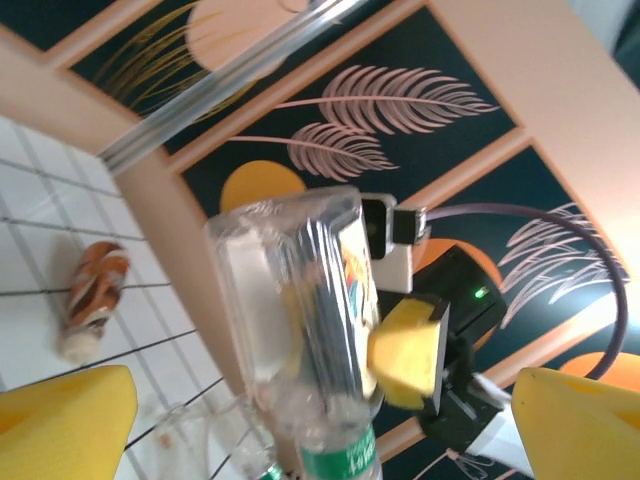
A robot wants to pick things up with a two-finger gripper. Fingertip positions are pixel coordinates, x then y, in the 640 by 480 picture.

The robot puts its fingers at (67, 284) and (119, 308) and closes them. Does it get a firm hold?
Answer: Yes

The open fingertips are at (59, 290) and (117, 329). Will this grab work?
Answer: Yes

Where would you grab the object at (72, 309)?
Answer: [[71, 272], [117, 309]]

